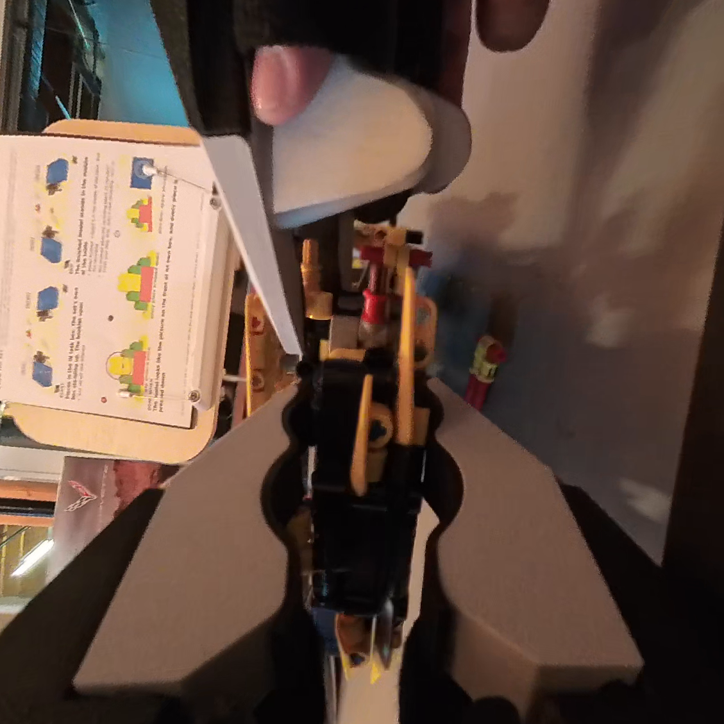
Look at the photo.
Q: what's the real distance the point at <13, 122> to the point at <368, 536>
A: Approx. 4.817m.
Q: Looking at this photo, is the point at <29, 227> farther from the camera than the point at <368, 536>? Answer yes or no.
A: Yes.
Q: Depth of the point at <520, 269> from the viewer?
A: Approx. 0.205m.
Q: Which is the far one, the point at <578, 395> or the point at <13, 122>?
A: The point at <13, 122>.
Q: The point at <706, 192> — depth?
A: Approx. 0.126m.
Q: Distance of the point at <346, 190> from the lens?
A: Approx. 0.138m.
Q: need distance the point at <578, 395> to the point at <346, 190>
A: Approx. 0.089m.
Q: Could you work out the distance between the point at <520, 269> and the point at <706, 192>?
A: Approx. 0.081m.
